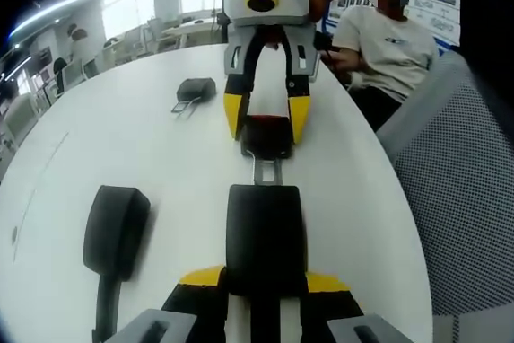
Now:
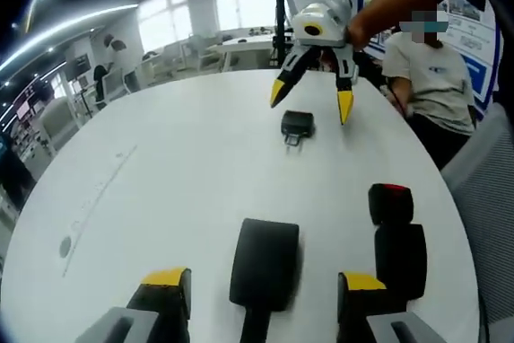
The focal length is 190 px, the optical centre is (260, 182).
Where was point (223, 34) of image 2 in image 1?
[184, 16]
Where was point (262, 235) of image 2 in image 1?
[107, 199]
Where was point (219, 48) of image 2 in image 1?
[176, 31]
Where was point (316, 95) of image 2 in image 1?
hidden
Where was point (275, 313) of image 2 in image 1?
[124, 282]
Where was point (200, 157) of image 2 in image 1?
[105, 135]
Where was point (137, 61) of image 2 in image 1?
[98, 49]
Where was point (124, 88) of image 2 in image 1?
[83, 77]
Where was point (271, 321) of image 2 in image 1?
[121, 290]
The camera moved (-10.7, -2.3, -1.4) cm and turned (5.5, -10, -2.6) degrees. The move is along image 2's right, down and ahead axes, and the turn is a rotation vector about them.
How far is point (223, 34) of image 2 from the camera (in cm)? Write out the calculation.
Same point in image 1: (184, 16)
Lens distortion: too large to triangulate
Estimated depth ~ 274.7 cm
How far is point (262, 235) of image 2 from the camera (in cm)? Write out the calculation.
Same point in image 1: (107, 199)
Lens distortion: too large to triangulate
Estimated depth ~ 15.3 cm
